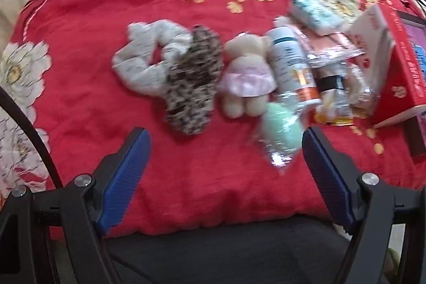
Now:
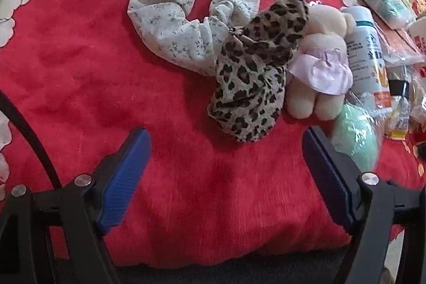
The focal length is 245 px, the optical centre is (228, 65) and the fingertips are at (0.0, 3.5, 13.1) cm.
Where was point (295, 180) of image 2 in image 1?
[236, 160]
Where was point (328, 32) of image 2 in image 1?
[247, 54]
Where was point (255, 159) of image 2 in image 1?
[205, 148]
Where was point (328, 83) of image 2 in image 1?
[247, 90]
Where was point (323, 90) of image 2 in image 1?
[243, 95]
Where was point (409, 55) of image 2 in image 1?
[338, 53]
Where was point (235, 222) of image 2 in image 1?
[193, 191]
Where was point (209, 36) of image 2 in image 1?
[162, 73]
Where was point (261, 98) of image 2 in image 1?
[191, 105]
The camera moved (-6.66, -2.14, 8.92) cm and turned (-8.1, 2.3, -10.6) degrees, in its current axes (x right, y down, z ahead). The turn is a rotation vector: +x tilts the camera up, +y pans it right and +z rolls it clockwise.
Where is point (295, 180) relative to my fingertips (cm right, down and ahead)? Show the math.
In image 1: (236, 160)
Lens distortion: too large to triangulate
Depth by eye: about 16.1 cm
Right of the camera: about 4.9 cm
Down from the camera: about 8.5 cm
From the fingertips = (right, down, depth) - fingertips = (4.9, 8.5, 16.1) - (0.0, 3.5, 13.1) = (4.9, 5.0, 3.0) cm
Between the fingers? no
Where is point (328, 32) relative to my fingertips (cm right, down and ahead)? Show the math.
In image 1: (247, 54)
Lens distortion: too large to triangulate
Depth by eye: about 18.9 cm
Right of the camera: about 8.3 cm
Down from the camera: about -2.7 cm
From the fingertips = (right, down, depth) - fingertips = (8.3, -2.7, 18.9) - (0.0, 3.5, 13.1) = (8.3, -6.2, 5.8) cm
Between the fingers? no
